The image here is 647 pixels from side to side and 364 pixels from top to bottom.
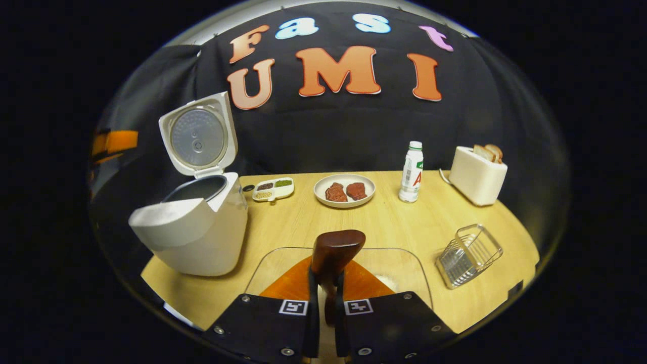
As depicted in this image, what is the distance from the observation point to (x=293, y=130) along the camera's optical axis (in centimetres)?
74.8

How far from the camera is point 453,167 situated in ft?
1.570

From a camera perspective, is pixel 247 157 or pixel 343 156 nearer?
pixel 343 156

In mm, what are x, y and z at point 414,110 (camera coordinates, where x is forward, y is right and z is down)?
(573, 401, -378)

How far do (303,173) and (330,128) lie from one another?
0.311 meters

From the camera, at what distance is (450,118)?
0.534 meters

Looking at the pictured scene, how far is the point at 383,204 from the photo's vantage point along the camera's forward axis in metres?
0.456

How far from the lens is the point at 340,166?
803 millimetres

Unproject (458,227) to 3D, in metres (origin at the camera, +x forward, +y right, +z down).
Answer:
(0.296, 0.345, 0.122)

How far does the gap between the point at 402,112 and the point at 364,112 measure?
177mm

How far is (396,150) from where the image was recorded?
2.278ft

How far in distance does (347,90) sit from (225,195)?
65.4 centimetres

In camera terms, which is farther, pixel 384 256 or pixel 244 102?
pixel 244 102

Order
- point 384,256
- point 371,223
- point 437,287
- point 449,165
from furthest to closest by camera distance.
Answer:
point 449,165 → point 371,223 → point 384,256 → point 437,287

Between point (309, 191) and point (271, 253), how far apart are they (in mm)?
324

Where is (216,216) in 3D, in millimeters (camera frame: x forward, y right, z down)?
(235, -191, 61)

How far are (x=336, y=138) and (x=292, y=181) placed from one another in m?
0.306

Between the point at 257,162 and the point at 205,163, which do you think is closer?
the point at 205,163

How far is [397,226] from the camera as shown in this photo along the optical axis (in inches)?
14.13

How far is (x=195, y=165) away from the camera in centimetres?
39.1

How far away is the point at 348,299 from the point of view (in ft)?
0.239

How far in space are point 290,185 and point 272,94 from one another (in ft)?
1.743

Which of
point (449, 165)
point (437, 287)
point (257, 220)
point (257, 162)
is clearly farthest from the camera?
point (257, 162)
